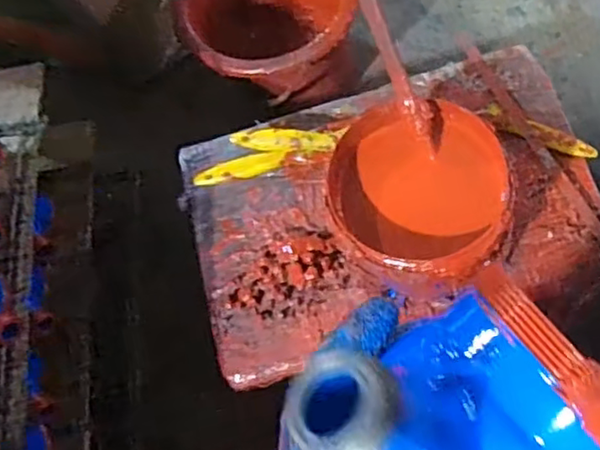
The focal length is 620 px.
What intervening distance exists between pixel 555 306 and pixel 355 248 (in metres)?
0.243

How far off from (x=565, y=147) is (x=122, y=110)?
1.996 ft

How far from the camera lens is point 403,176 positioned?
0.512m

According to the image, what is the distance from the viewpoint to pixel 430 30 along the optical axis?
94.0 centimetres

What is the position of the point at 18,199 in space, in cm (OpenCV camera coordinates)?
(-27.4, -2.3, 75.7)

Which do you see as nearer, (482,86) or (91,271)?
(482,86)

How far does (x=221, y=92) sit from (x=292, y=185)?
16.74 inches

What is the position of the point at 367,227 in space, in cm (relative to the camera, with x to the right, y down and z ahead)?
(5.7, 0.2, 50.5)

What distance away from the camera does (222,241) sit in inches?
26.42

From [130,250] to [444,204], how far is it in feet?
1.711

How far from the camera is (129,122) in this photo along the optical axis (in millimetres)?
953

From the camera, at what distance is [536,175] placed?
58.6 centimetres

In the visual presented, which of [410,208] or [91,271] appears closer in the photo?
[410,208]

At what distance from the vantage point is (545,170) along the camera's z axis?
58.4cm

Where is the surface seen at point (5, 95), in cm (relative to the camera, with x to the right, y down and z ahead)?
(-30.0, -13.8, 80.5)

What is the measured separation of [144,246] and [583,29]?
2.247ft

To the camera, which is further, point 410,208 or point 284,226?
point 284,226

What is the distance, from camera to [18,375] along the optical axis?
670 millimetres

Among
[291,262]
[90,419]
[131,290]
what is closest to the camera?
[291,262]

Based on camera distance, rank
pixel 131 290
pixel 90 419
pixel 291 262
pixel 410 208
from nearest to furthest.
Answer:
pixel 410 208 → pixel 291 262 → pixel 90 419 → pixel 131 290

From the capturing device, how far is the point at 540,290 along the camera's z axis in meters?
0.552

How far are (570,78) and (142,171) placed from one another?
0.605 meters

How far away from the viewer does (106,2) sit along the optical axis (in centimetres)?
89.5
